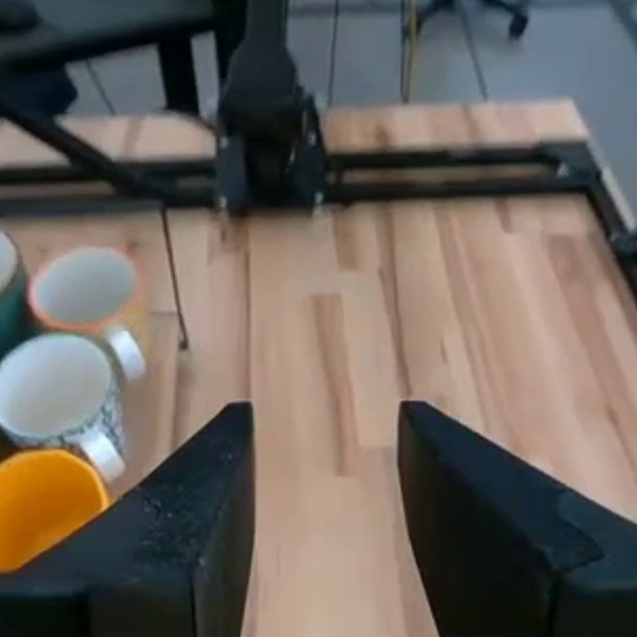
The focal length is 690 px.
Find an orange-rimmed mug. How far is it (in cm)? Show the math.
Location: (85, 294)
Edge pixels: (43, 265), (146, 330)
Apparent size = sqrt((146 - 43)^2 + (330 - 265)^2) = 122 px
Actual size: about 9.6 cm
Distance from the camera = focal length * actual size / apparent size = 690 * 9.6 / 122 = 54.3 cm
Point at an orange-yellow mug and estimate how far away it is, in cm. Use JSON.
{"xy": [36, 496], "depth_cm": 44.7}
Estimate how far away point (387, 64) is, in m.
2.642
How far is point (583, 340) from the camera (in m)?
0.663
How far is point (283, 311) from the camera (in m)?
0.691
